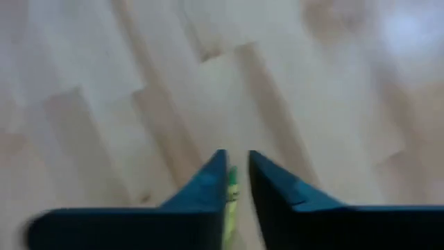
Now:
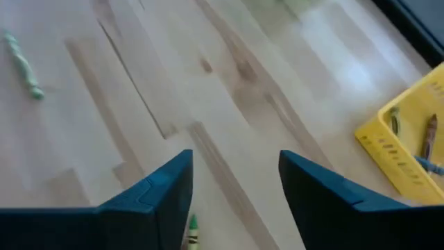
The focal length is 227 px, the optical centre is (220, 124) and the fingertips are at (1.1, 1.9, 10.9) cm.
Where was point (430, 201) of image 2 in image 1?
out of view
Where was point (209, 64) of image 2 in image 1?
out of view
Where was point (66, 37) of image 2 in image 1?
out of view
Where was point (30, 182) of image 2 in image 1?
[26, 100]
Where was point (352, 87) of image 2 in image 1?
out of view
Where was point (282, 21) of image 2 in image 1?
out of view
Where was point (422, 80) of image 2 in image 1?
out of view
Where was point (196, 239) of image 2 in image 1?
[236, 196]
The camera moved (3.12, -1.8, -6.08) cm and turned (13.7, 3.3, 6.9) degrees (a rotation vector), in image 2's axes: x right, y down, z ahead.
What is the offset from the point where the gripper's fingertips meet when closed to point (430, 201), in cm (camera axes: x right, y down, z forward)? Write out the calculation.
Same point in image 1: out of view, so can't triangulate
Depth ≈ 21.3 cm
Right of the camera ≈ 19.9 cm
Down from the camera ≈ 7.4 cm
Offset = (right, down, depth) − fingertips = (19.9, 7.4, 21.3) − (1.1, 1.9, 10.9) = (18.8, 5.5, 10.4) cm
Between the fingers? no
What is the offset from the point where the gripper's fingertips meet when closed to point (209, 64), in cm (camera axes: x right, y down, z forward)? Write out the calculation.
Same point in image 1: out of view, so can't triangulate
Depth ≈ 26.8 cm
Right of the camera = (x − centre x) × depth / focal length = (209 − 220) × 26.8 / 227 = -1.3 cm
Down from the camera = (y − centre y) × depth / focal length = (64 − 124) × 26.8 / 227 = -7.1 cm
Offset = (right, down, depth) − fingertips = (-1.3, -7.1, 26.8) − (1.1, 1.9, 10.9) = (-2.4, -9.0, 15.9) cm
Between the fingers? no
